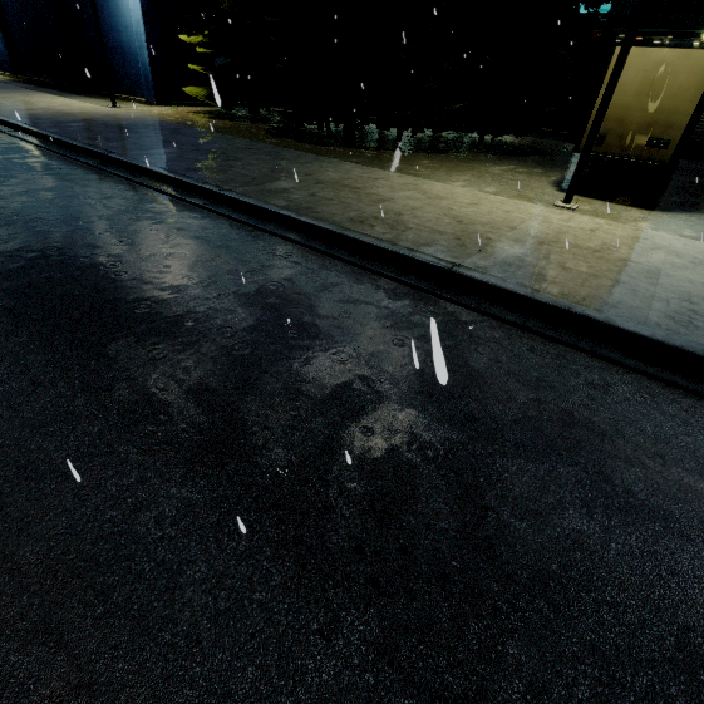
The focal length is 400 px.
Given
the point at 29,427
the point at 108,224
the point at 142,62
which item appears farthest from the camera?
the point at 142,62

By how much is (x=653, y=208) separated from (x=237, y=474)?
509 inches

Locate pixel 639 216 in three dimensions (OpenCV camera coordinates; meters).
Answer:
(7.16, -3.40, 10.20)

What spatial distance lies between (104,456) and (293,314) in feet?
8.59

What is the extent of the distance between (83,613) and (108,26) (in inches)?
1242

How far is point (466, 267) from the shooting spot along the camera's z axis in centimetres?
598

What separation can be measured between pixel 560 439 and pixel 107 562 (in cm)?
359

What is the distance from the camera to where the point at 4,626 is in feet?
6.91

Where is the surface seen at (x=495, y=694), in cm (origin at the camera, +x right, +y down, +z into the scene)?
(73, 174, 211)

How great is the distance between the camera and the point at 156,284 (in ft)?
17.5

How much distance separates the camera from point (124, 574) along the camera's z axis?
7.79 ft

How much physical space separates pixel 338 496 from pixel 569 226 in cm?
793

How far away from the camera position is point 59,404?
3.41m

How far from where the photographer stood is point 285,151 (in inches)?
508

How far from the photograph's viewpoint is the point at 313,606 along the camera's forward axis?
2.34 metres

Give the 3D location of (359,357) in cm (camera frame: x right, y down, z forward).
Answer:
(7, 5, 440)

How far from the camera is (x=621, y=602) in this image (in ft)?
8.35

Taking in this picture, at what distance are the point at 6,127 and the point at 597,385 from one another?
19.2 m

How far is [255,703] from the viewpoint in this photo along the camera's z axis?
6.47 feet

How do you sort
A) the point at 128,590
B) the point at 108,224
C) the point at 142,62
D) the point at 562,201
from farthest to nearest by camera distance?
1. the point at 142,62
2. the point at 562,201
3. the point at 108,224
4. the point at 128,590

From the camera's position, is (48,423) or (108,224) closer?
(48,423)

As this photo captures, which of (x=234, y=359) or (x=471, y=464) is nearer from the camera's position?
(x=471, y=464)

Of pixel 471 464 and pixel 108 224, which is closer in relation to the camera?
pixel 471 464
